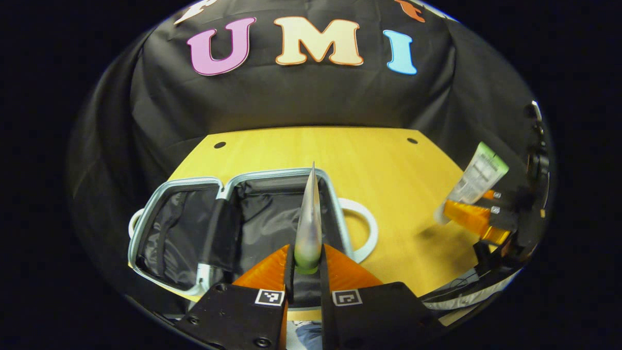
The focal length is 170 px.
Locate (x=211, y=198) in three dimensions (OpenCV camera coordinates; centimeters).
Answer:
(-21.5, 5.6, 30.8)

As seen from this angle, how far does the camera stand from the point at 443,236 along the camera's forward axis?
25.8 centimetres

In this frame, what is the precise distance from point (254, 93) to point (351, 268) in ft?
2.241

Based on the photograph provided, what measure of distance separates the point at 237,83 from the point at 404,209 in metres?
0.729

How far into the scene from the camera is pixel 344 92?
0.588 meters

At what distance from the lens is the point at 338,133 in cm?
65.1

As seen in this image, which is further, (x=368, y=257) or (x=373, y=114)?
(x=373, y=114)

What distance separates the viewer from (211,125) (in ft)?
2.048

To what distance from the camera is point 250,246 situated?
26.0 cm

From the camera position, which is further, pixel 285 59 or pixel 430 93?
pixel 430 93

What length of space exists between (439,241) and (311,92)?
27.10 inches

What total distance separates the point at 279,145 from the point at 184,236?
1.485 feet

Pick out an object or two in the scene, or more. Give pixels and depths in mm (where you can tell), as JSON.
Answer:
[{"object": "black cloth wall", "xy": [299, 103], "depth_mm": 608}, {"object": "suitcase", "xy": [149, 216]}, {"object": "wooden table", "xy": [391, 165], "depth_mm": 473}, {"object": "silvery tube", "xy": [309, 221]}]

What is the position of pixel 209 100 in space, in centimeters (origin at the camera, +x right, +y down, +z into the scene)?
(-42.3, -36.1, 53.2)

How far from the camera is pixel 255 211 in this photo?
12.80 inches

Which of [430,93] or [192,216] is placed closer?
[192,216]

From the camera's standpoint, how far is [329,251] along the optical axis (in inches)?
4.77

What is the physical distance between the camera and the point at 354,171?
450 millimetres
